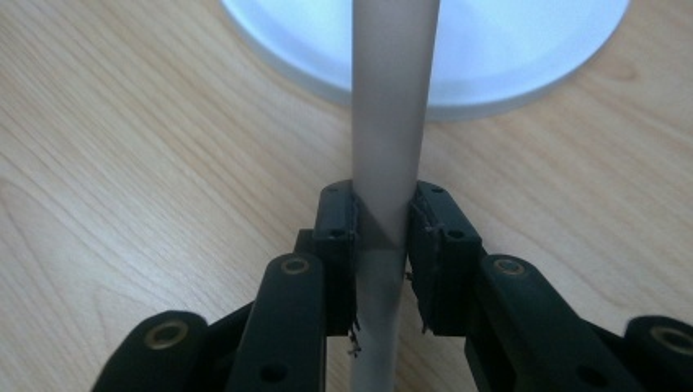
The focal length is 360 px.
Query: In this picture, how far from the camera is point column 249, row 147? Tell me briefly.
Result: 0.146 m or so.
Query: What's the camera's distance to point column 257, row 79? Tell me briefly.
Result: Roughly 0.155 m from the viewpoint.
Query: Please report the distance between the lens and the grey flat handle near column 391, row 123. Tell me briefly.
Result: Close to 0.077 m.
Query: Depth of point column 344, row 358 from the viewer? Tell me briefly.
Result: About 0.106 m from the camera.
Query: In this picture, how far from the camera is point column 285, row 239? Answer in a sentence.
Result: That's 0.136 m.
Query: Tell me how far into the scene point column 592, row 18 sits, measured from the camera. Tell me briefly.
Result: Somewhere near 0.157 m.
